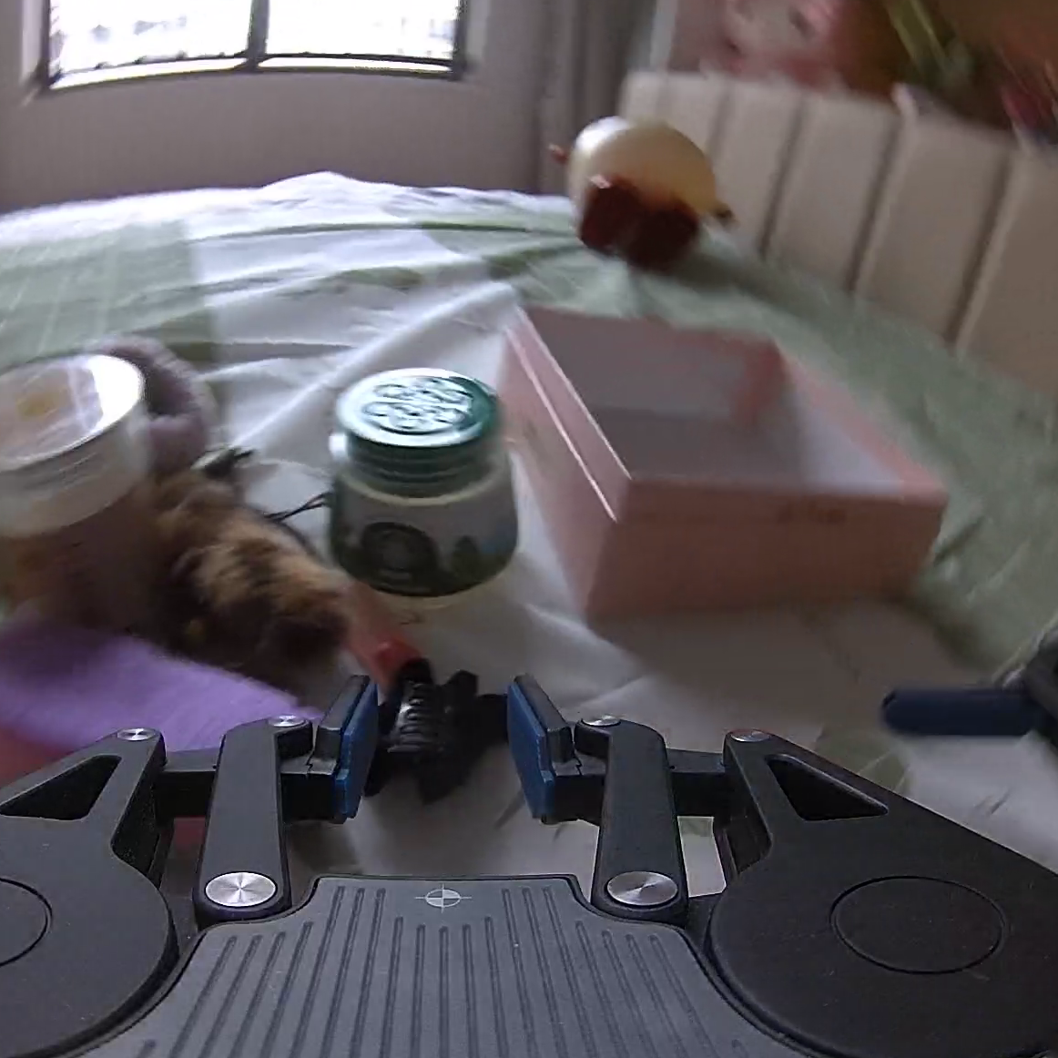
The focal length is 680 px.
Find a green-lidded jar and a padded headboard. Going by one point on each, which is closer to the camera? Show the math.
Green-lidded jar: at (425, 523), depth ≈ 25.5 cm
Padded headboard: at (905, 236), depth ≈ 67.4 cm
Compare the depths: 25.5 < 67.4
Closer to the camera: green-lidded jar
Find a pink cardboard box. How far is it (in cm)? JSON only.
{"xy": [718, 491], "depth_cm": 24.7}
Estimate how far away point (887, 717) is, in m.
0.187
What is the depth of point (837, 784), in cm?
7.4
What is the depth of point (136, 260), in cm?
67.3
